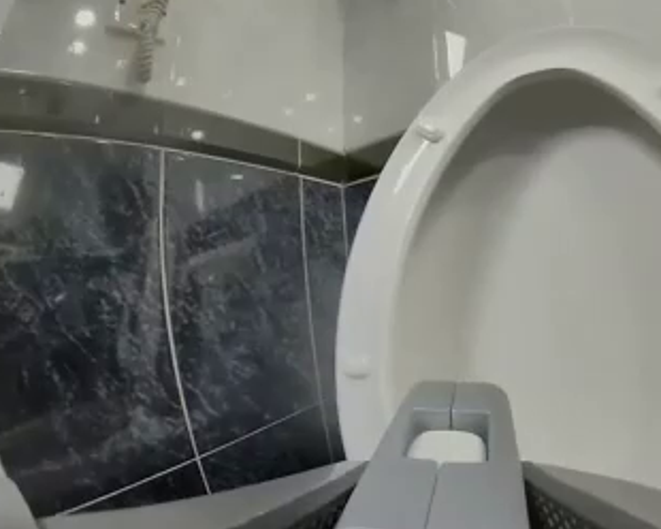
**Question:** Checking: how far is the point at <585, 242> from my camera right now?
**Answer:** In camera coordinates, the point at <585, 242> has a depth of 17.8cm.

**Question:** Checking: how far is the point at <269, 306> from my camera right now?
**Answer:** In camera coordinates, the point at <269, 306> has a depth of 52.4cm.

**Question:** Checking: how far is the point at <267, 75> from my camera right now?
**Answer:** In camera coordinates, the point at <267, 75> has a depth of 54.0cm.

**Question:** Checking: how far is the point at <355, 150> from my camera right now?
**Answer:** In camera coordinates, the point at <355, 150> has a depth of 63.6cm.

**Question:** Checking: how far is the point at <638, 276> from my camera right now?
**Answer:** In camera coordinates, the point at <638, 276> has a depth of 14.3cm.

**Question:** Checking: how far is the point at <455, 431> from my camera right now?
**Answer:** In camera coordinates, the point at <455, 431> has a depth of 8.9cm.

